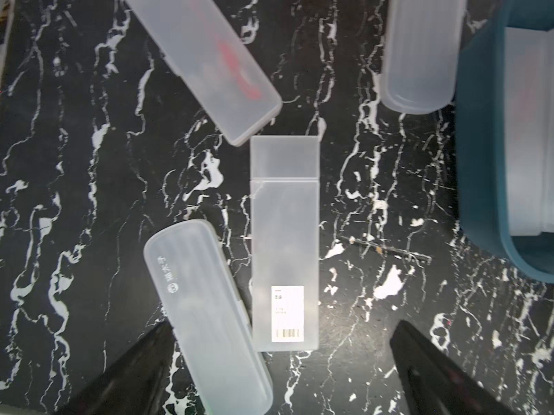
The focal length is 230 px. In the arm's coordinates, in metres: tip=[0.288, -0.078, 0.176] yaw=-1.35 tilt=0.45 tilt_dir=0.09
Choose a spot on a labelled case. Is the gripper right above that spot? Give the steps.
Labelled case: pixel (284, 243)
Going straight down, the gripper lands at: (276, 251)
Error right in the image ≈ 0.008 m
Error up in the image ≈ 0.008 m
Image right, in the arm's axes = (cos(yaw), sin(yaw)) = (cos(-1.35), sin(-1.35)) = (0.219, -0.976)
Image up, in the arm's axes = (-sin(yaw), cos(yaw)) = (0.976, 0.219)
Move = error right · image right + error up · image up = 0.008 · (0.219, -0.976) + 0.008 · (0.976, 0.219) = (0.010, -0.006) m
Target = tip + move = (0.288, -0.078) + (0.010, -0.006) = (0.298, -0.084) m
Length of the move = √(0.010² + (-0.006)²) = 0.012 m
Lined up (within 0.02 m)? 0.012 < 0.02, so yes
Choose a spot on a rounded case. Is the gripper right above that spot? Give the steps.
Rounded case: pixel (204, 312)
Going straight down, the gripper lands at: (276, 251)
Error right in the image ≈ -0.076 m
Error up in the image ≈ -0.062 m
Image right, in the arm's axes = (cos(yaw), sin(yaw)) = (cos(-1.35), sin(-1.35)) = (0.219, -0.976)
Image up, in the arm's axes = (-sin(yaw), cos(yaw)) = (0.976, 0.219)
Move = error right · image right + error up · image up = -0.076 · (0.219, -0.976) + (-0.062) · (0.976, 0.219) = (-0.077, 0.061) m
Target = tip + move = (0.288, -0.078) + (-0.077, 0.061) = (0.211, -0.017) m
Length of the move = √((-0.077)² + 0.061²) = 0.098 m
Lined up (within 0.02 m)? 0.098 ≥ 0.02, so no
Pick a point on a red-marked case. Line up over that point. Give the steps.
Red-marked case: pixel (208, 64)
Going straight down, the gripper lands at: (276, 251)
Error right in the image ≈ -0.064 m
Error up in the image ≈ 0.175 m
Image right, in the arm's axes = (cos(yaw), sin(yaw)) = (cos(-1.35), sin(-1.35)) = (0.219, -0.976)
Image up, in the arm's axes = (-sin(yaw), cos(yaw)) = (0.976, 0.219)
Move = error right · image right + error up · image up = -0.064 · (0.219, -0.976) + 0.175 · (0.976, 0.219) = (0.157, 0.101) m
Target = tip + move = (0.288, -0.078) + (0.157, 0.101) = (0.445, 0.023) m
Length of the move = √(0.157² + 0.101²) = 0.187 m
Lined up before the move (within 0.02 m)? 0.187 ≥ 0.02, so no
